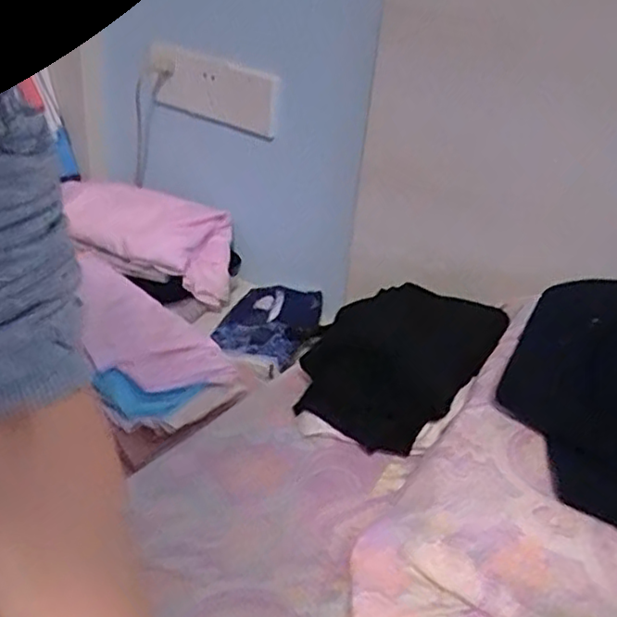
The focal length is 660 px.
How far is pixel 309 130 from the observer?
33.39 inches

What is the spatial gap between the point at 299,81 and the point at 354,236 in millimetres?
209

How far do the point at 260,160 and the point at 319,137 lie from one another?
118 millimetres

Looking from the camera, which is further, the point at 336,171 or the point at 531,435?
the point at 336,171

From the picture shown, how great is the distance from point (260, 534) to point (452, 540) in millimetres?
154

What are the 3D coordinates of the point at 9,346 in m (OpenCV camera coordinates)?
(-0.128, 0.016, 0.282)

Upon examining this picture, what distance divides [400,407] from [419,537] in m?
0.143

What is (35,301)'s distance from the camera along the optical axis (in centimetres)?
28.4

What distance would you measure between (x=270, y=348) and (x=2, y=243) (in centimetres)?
60.9

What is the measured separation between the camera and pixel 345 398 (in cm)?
63.4

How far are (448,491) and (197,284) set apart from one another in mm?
529

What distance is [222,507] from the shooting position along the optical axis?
0.559m

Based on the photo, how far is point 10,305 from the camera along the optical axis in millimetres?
275

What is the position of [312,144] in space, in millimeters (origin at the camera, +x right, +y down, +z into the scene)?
(5, -213, 853)

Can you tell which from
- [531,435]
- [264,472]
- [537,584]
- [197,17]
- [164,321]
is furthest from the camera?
[197,17]

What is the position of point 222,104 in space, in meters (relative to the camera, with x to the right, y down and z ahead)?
(-0.119, -0.284, 0.918)

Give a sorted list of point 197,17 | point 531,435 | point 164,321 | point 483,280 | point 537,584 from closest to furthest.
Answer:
point 537,584 < point 531,435 < point 483,280 < point 164,321 < point 197,17

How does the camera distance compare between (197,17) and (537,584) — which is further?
(197,17)

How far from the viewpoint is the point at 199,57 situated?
91.7 cm

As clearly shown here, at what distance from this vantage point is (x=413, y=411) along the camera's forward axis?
0.613 metres

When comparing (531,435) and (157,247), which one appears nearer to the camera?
(531,435)

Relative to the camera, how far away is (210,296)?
929 mm

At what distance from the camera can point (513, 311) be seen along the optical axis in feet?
2.205
